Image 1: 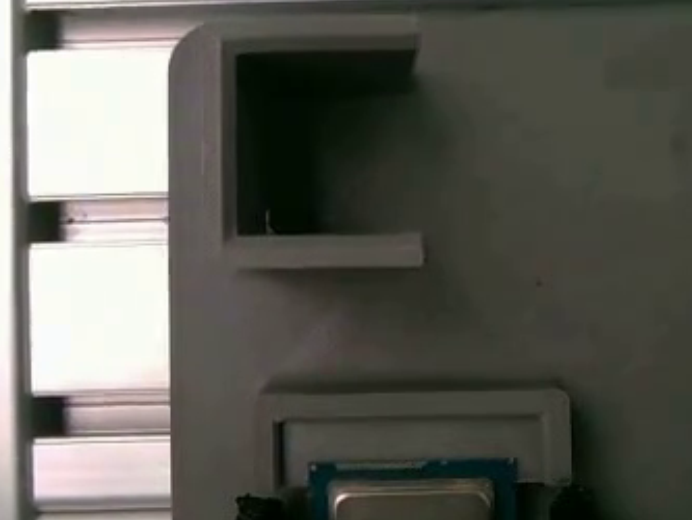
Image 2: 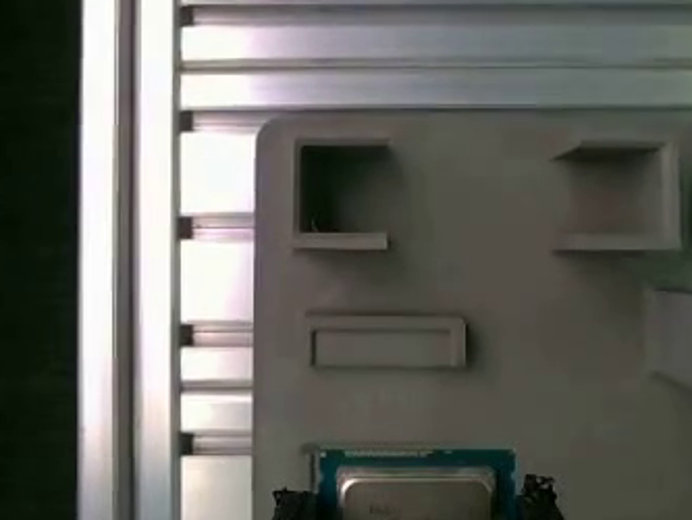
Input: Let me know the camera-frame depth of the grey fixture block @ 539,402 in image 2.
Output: Around 30 cm
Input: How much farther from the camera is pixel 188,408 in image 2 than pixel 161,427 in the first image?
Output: 14 cm
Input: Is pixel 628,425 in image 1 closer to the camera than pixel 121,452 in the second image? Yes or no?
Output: Yes
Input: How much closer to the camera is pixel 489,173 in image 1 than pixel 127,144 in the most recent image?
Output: 15 cm
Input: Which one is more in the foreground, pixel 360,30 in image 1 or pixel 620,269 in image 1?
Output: Pixel 360,30 in image 1
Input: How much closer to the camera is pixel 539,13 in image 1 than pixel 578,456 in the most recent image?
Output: 13 cm
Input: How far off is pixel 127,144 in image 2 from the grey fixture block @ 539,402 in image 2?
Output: Around 18 cm
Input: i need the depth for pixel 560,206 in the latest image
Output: Around 30 cm
